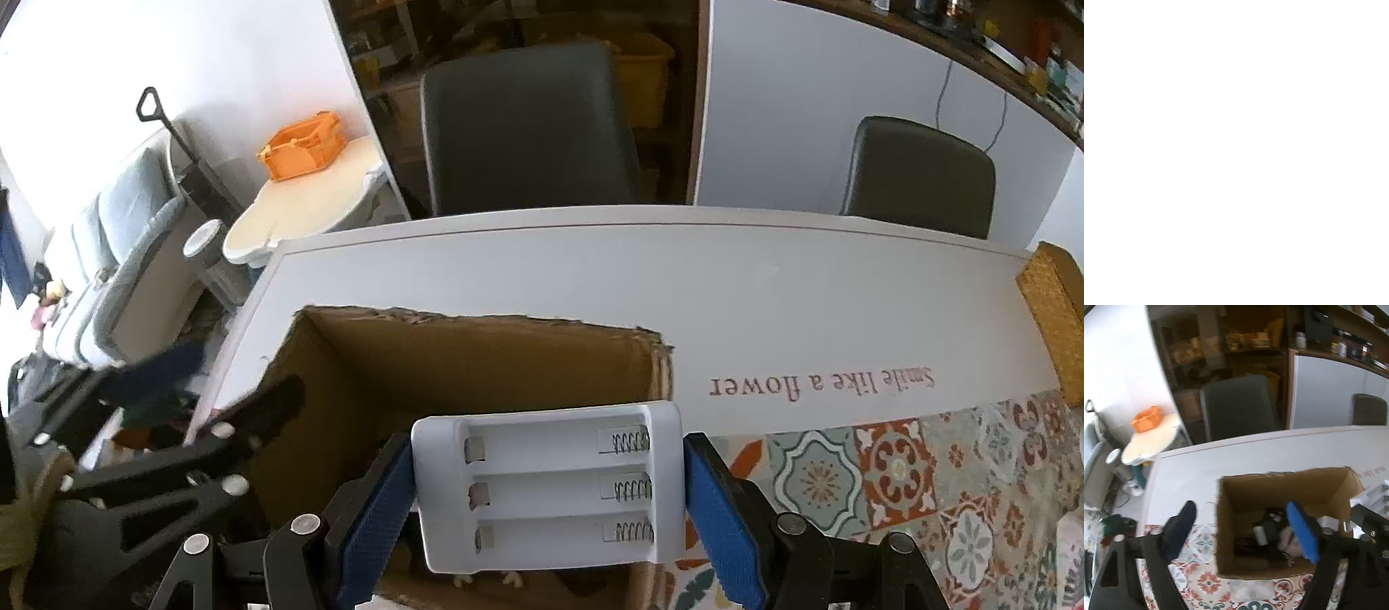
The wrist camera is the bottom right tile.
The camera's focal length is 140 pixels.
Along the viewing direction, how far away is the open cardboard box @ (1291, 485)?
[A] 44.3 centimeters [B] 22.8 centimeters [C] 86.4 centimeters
B

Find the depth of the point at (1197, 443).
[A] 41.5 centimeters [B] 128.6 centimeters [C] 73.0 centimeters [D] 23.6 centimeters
B

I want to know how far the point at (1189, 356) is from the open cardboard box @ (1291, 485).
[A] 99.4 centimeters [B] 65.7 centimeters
A

